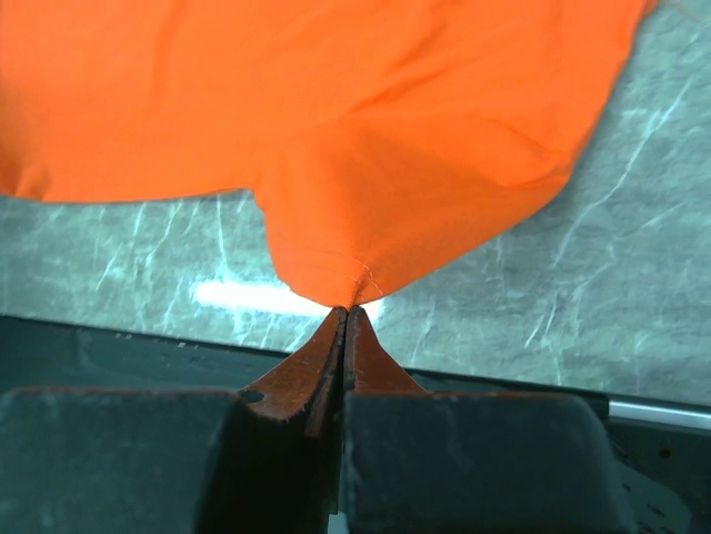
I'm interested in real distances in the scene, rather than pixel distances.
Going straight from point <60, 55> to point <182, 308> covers 23.2 cm.
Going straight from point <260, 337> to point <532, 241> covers 20.9 cm.
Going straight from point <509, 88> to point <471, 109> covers 2.6 cm.
